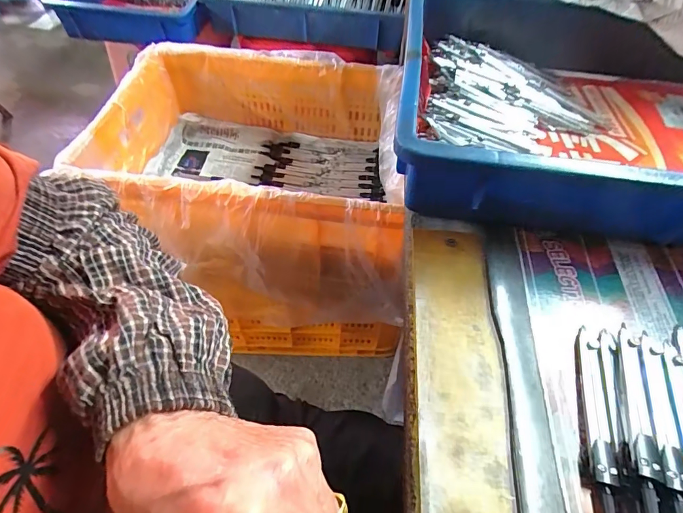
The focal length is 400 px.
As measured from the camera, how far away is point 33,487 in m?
0.198

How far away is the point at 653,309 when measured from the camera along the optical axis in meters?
0.287

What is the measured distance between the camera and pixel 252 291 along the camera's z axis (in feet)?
2.209

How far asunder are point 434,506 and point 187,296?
191 millimetres

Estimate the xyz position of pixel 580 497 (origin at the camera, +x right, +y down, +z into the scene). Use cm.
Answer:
(12.7, 12.8, 21.5)

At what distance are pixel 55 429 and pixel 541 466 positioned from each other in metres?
0.260

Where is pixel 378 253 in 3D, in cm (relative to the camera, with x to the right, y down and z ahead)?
(5.3, -0.4, 58.0)

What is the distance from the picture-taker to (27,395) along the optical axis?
7.90 inches

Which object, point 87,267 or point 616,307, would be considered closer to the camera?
point 87,267

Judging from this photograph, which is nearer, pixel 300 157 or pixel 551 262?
pixel 551 262

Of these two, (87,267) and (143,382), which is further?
(87,267)

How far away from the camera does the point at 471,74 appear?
397 mm

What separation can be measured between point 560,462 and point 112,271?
0.288 metres

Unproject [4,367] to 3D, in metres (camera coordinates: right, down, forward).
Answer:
(-0.160, 0.053, 0.192)

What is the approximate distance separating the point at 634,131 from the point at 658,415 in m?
0.300

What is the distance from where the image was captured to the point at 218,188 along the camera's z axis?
50.8cm

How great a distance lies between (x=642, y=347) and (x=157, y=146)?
0.723m

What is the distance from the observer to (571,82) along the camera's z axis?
0.449 m

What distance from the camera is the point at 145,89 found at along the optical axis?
2.246 feet

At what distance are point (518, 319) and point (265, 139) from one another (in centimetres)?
66.2

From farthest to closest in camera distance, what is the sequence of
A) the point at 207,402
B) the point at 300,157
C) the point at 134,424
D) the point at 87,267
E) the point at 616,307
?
the point at 300,157 > the point at 616,307 > the point at 87,267 > the point at 207,402 > the point at 134,424

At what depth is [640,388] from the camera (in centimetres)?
23.9

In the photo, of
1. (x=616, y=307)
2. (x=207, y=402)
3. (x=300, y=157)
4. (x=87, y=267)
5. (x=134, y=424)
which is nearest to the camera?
(x=134, y=424)
